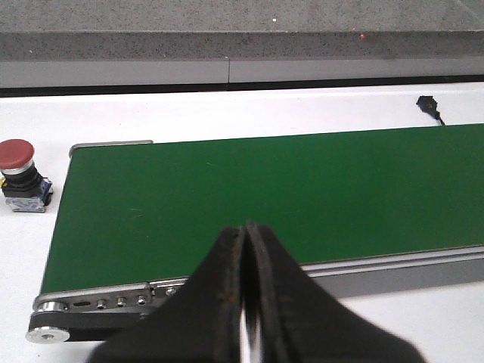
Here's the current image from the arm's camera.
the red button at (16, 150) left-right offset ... Left: 8.2 in
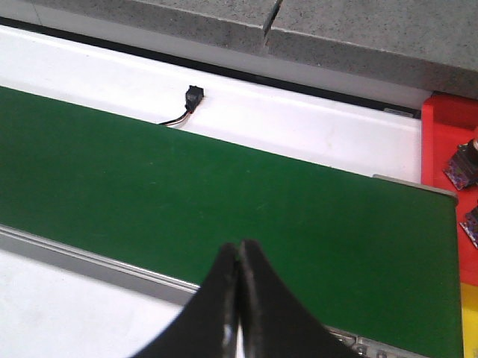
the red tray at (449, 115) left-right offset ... Right: 10.5 in
